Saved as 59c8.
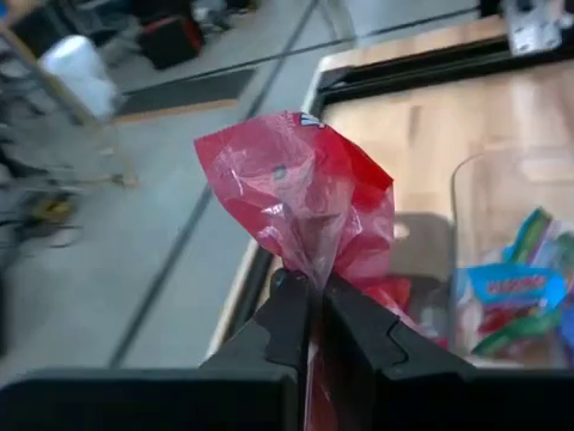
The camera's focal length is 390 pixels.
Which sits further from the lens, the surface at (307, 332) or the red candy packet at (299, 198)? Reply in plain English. the red candy packet at (299, 198)
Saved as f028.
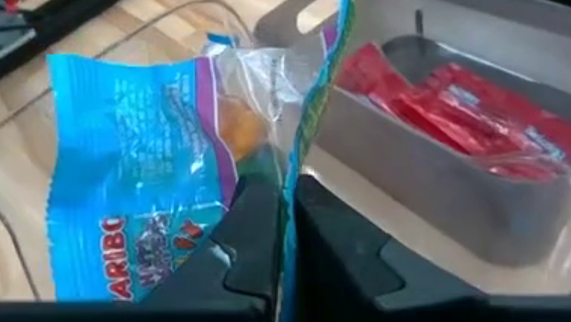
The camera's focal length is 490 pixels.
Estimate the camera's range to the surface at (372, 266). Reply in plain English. Around 0.069 m.
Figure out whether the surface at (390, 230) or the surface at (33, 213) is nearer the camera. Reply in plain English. The nearer one is the surface at (390, 230).
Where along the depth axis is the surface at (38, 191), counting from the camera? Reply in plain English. It's about 0.376 m away.
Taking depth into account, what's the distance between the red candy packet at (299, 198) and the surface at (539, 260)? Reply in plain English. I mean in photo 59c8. 0.300 m or so.
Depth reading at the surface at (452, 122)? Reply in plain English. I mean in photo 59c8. Maybe 0.517 m.
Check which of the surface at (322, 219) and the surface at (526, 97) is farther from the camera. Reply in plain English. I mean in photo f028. the surface at (526, 97)
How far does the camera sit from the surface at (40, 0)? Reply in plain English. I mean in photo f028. Roughly 0.577 m from the viewpoint.
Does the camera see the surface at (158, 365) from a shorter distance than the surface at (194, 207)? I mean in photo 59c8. yep
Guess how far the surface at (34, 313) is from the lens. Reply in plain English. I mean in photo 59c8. I'd estimate 2.034 m.
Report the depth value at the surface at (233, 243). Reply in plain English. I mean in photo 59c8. It's 1.822 m away.
